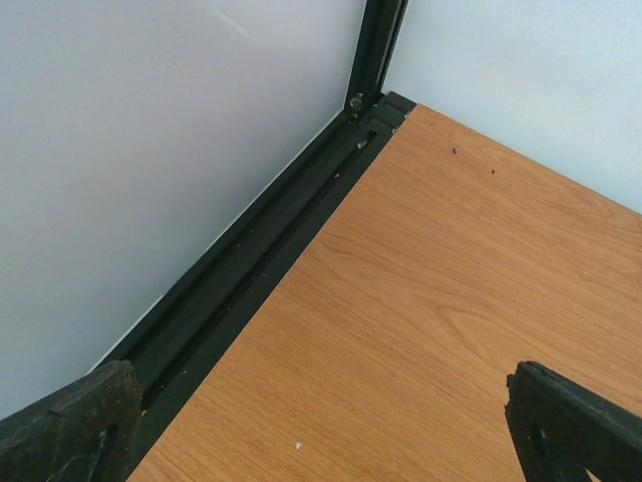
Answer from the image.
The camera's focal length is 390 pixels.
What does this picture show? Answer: It shows the corner of an otherwise empty wood-grain surface bordered by black framing and pale panels, with two dark gripper fingers at the bottom edges.
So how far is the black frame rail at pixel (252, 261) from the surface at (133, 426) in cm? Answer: about 21.5 centimetres
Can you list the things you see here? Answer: Wood-grain board, black rails, pale panels, two dark gripper fingers, small specks
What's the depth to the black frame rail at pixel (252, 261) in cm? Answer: about 30.6 centimetres
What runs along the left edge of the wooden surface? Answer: A black grooved rail runs along it, next to a pale panel.
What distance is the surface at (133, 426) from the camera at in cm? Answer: about 9.3 centimetres
